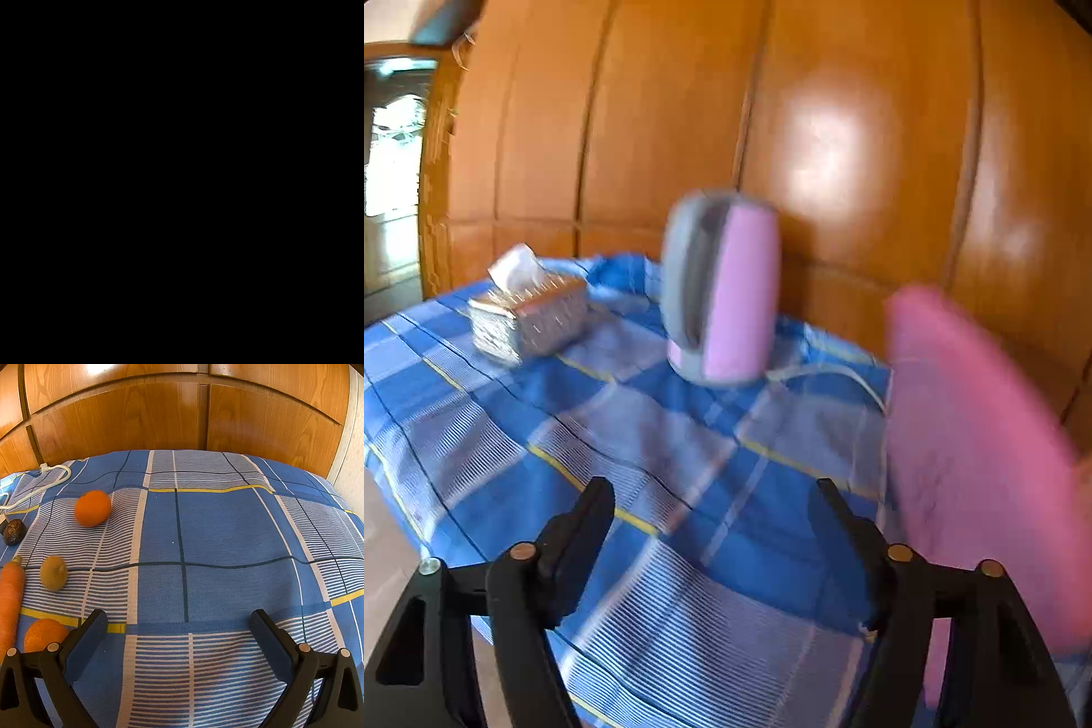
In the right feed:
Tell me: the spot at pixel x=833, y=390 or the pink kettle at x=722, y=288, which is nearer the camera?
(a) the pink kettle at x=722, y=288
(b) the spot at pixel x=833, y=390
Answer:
(a) the pink kettle at x=722, y=288
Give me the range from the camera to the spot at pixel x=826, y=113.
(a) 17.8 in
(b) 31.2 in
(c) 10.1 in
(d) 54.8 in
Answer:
(a) 17.8 in
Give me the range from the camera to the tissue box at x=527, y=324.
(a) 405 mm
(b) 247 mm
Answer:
(a) 405 mm
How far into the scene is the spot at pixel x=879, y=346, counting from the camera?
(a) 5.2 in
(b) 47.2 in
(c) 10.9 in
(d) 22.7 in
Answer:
(d) 22.7 in
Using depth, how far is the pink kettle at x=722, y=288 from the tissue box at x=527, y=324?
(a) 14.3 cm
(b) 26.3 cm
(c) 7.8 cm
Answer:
(b) 26.3 cm
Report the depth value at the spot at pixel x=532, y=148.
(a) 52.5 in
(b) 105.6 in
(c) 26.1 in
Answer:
(c) 26.1 in
